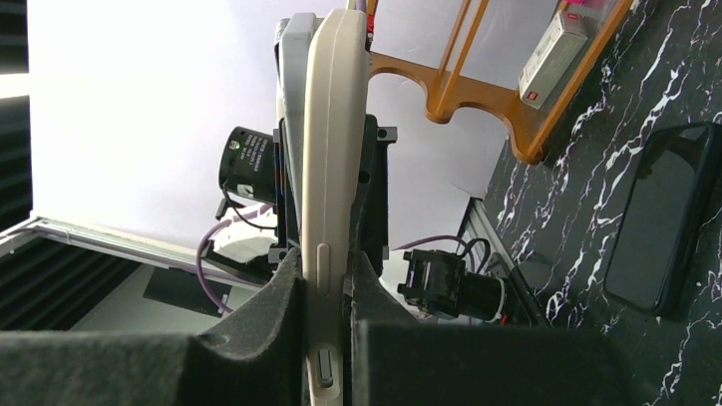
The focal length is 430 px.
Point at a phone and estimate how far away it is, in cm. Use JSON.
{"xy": [678, 167], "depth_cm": 33.0}
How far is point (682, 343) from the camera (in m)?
0.30
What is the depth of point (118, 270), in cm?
363.8
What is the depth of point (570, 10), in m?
0.58
